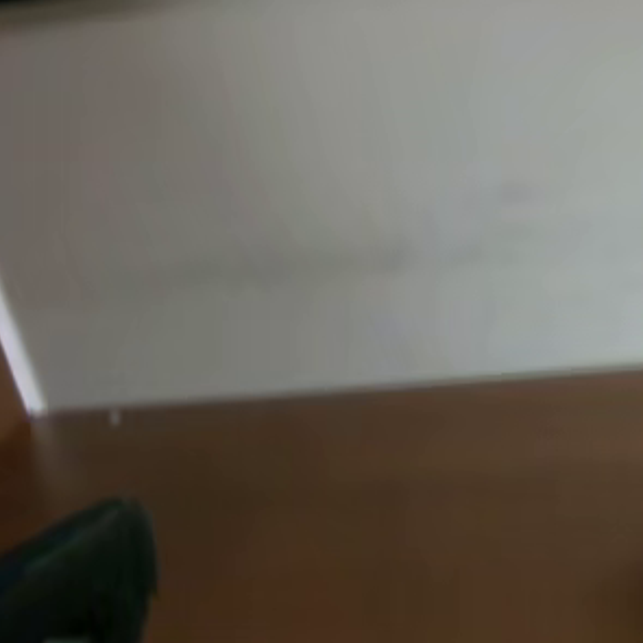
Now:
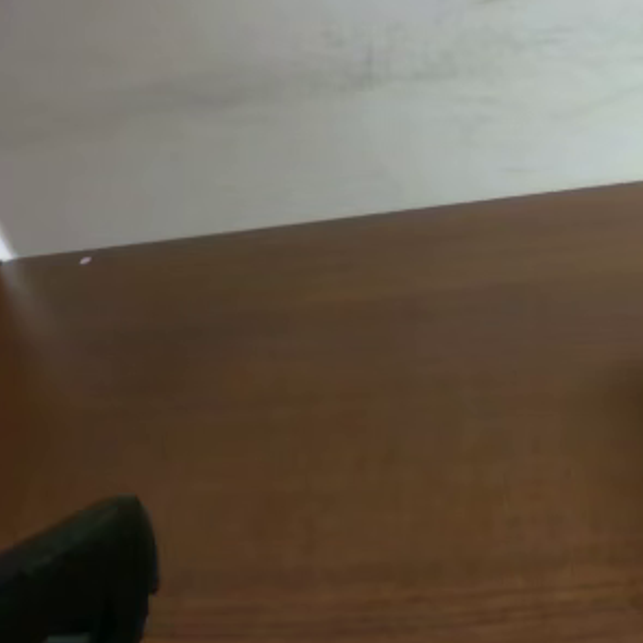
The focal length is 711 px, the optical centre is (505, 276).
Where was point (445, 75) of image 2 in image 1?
[467, 260]
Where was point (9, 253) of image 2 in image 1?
[42, 404]
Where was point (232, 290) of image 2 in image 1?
[252, 456]
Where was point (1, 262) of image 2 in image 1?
[33, 414]
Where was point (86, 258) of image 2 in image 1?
[115, 414]
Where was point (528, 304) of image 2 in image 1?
[536, 488]
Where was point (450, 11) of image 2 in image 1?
[474, 206]
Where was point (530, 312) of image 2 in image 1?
[538, 497]
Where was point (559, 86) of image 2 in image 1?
[571, 274]
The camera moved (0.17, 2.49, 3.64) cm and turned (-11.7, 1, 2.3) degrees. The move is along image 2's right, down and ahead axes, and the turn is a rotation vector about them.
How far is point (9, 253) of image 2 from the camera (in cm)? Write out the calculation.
Match in image 1: (42, 404)
Lens distortion: small
With the camera's turn undone = (42, 404) rotated by (11.7, -1, -2.3) degrees = (35, 277)
Shift in x = 35 - 9 = 26 px
Pixels from centre = 35 - 505 = -470 px
Depth = (focal length * move right - pixels from centre * move ahead) / shift = (711 * 0.17 - (-470) * 3.64) / 26 = (120.87 - (-1710.8)) / 26 = 1831.67 / 26 = 70.4 cm
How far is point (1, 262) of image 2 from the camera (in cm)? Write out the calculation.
Match in image 1: (33, 414)
Lens distortion: too large to triangulate
Depth by eye ≈ 69.6 cm
